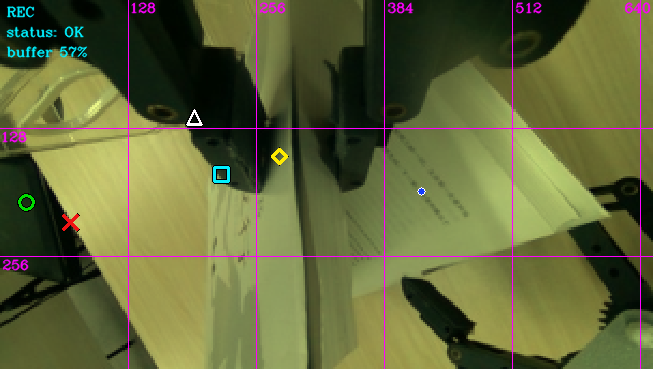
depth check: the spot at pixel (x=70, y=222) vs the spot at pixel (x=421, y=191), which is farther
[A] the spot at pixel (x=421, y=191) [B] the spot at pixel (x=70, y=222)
[B] the spot at pixel (x=70, y=222)
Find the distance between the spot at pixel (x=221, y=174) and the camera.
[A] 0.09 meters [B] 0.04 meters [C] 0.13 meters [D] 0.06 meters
[A] 0.09 meters
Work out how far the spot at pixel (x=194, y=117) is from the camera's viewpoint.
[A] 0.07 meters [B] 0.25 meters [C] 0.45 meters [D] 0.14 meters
[A] 0.07 meters
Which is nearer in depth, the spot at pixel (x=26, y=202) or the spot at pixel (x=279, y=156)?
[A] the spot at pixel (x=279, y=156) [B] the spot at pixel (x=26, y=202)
[A] the spot at pixel (x=279, y=156)
